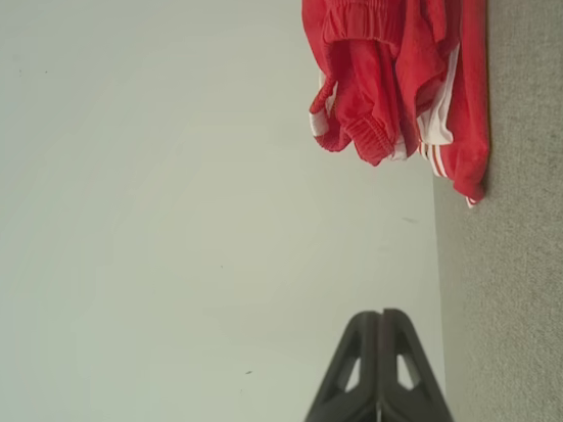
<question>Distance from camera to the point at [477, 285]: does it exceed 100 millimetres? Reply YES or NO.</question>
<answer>YES</answer>
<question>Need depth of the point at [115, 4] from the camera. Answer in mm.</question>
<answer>roughly 520 millimetres</answer>
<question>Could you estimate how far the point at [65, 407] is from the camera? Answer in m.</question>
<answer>roughly 0.684 metres</answer>
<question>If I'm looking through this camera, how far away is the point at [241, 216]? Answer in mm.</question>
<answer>roughly 584 millimetres</answer>
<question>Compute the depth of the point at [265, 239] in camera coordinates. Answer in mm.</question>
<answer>roughly 592 millimetres</answer>
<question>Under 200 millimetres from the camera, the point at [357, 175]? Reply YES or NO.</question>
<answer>NO</answer>
